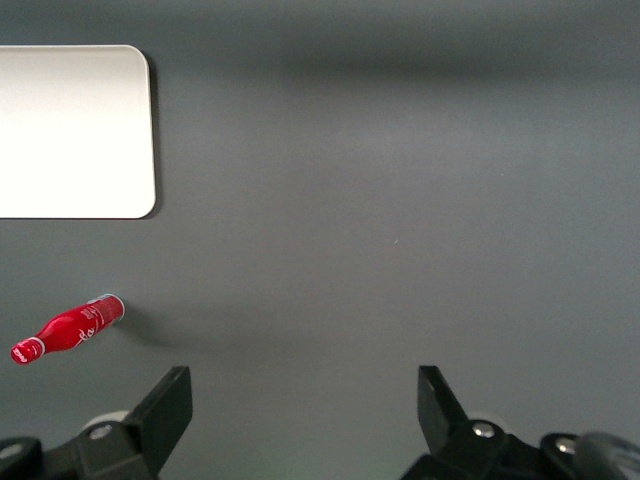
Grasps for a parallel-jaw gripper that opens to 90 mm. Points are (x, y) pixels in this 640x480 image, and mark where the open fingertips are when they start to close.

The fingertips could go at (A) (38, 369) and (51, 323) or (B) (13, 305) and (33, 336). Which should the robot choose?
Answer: A

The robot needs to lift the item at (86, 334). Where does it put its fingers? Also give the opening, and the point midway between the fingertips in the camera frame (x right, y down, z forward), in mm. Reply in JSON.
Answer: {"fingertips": [[36, 326], [55, 356]], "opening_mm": 48, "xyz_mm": [-367, 133, 503]}

